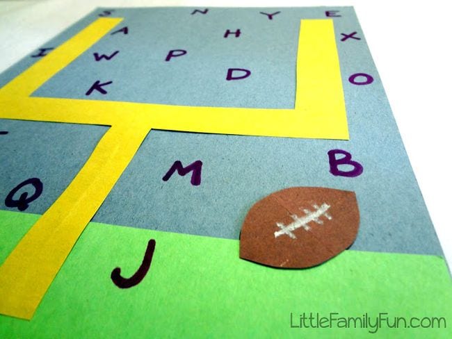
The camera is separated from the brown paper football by 6.7 inches.
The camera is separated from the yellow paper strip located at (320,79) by 9.5 inches.
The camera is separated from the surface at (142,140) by 8.4 inches.
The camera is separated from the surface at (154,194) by 7.4 inches.
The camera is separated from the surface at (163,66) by 10.6 inches.
